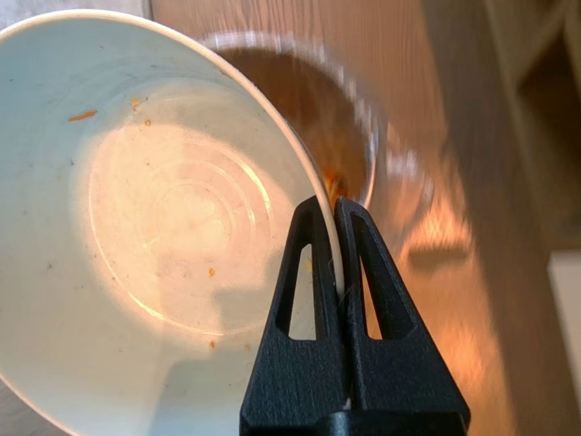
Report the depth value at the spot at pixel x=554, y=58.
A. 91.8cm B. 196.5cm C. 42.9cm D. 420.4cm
C
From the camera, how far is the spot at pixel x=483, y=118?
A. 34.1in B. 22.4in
B
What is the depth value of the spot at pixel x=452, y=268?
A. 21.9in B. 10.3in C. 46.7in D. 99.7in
A
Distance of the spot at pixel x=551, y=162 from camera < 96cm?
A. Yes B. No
A
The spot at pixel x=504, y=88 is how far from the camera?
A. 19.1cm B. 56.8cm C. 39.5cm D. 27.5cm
B
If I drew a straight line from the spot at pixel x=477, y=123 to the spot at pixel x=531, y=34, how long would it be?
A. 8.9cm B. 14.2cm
B
